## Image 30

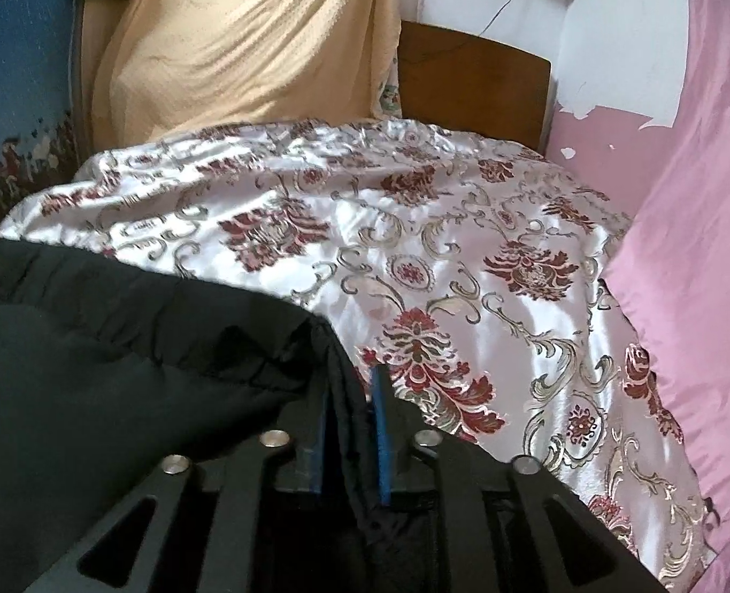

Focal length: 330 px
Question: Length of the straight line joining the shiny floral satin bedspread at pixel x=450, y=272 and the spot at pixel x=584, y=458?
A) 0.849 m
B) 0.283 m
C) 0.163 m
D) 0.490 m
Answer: B

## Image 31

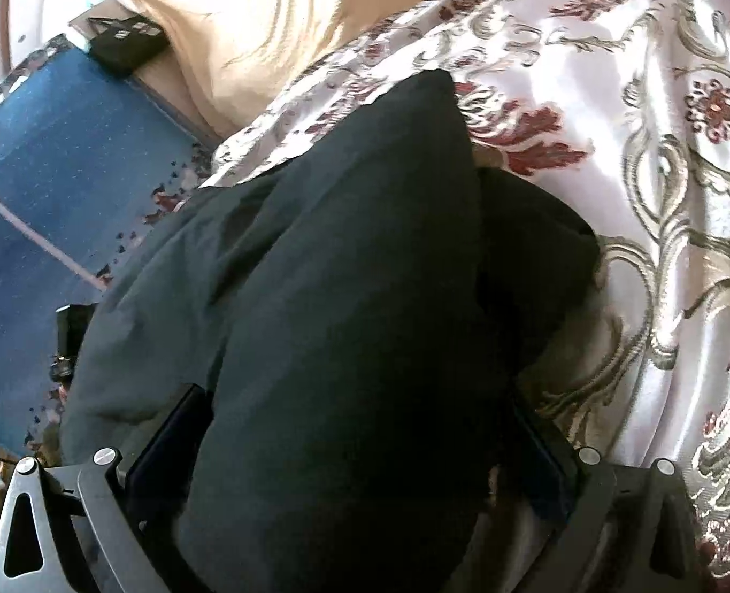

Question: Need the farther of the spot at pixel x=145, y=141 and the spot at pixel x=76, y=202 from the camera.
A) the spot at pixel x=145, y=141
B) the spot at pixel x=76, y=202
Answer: A

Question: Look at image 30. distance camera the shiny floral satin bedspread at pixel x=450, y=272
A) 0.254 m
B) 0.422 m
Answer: B

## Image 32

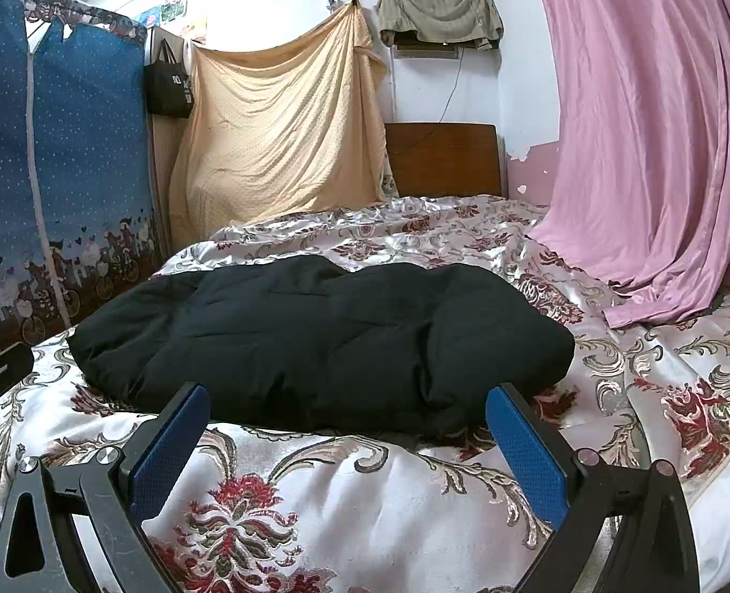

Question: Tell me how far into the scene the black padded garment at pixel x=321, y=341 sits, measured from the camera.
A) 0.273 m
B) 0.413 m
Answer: A

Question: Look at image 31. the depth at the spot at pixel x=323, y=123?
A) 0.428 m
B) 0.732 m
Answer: A

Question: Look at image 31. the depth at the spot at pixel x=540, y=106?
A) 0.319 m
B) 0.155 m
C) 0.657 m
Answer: B

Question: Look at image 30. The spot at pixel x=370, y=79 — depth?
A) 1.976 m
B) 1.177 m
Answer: B

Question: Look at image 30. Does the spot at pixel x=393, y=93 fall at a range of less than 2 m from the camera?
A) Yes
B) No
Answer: A

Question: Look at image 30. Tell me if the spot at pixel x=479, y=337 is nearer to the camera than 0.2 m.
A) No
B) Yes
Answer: A

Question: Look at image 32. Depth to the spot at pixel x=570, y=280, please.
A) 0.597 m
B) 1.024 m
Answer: A

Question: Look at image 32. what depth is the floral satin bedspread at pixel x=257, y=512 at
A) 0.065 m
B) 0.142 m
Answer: B

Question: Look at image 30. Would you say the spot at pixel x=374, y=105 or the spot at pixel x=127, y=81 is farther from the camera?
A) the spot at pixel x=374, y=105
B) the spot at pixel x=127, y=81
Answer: A

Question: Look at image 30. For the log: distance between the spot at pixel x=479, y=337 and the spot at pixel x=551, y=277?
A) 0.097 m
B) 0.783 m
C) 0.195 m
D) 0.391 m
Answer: C

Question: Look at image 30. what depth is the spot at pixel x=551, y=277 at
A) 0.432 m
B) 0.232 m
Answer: A

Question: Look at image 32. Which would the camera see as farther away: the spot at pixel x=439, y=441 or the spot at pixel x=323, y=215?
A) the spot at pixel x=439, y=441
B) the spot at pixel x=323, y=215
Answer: B

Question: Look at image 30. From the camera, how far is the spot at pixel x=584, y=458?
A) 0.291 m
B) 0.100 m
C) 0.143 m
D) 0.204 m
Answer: D

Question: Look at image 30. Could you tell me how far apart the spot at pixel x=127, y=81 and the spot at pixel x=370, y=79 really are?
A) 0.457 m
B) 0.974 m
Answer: B

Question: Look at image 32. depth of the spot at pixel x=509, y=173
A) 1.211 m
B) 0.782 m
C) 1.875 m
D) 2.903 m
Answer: C

